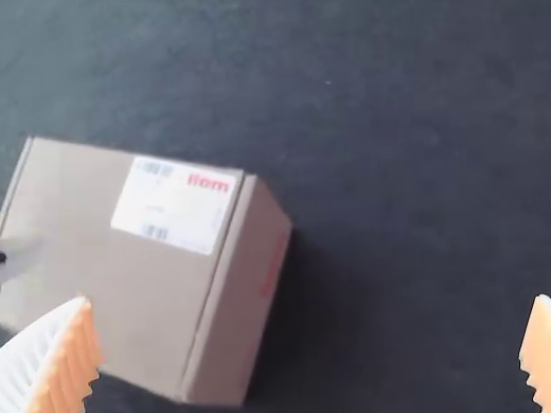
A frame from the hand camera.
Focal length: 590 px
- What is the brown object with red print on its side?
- A cardboard box
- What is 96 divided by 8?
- 12
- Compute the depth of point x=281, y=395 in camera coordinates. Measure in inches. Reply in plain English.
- The estimated depth of point x=281, y=395 from the camera is 14.0 inches.
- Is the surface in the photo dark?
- Yes, it is.
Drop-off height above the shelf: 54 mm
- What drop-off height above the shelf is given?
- The drop-off height given is 54 mm.
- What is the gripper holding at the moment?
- The gripper isn't holding anything.
